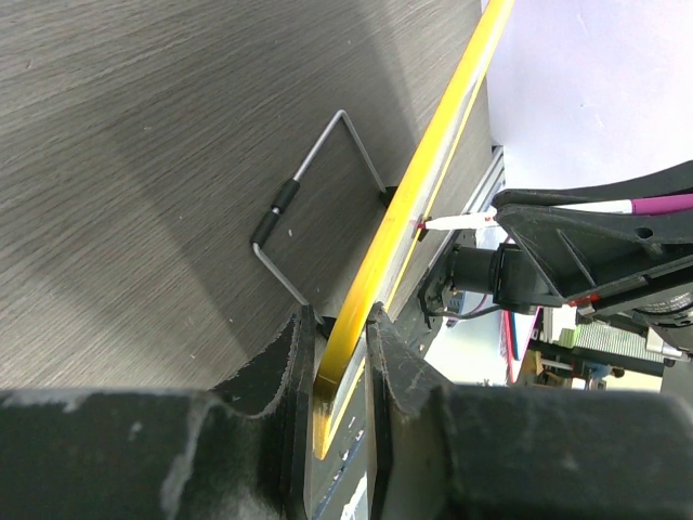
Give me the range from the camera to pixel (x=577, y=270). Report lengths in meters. 0.275 meters
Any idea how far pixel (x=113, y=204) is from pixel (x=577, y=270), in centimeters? 27.6 centimeters
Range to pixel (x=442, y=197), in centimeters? 56.3 centimeters
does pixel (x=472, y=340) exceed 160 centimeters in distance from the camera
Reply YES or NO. NO
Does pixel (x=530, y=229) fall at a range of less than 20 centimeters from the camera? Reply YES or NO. NO
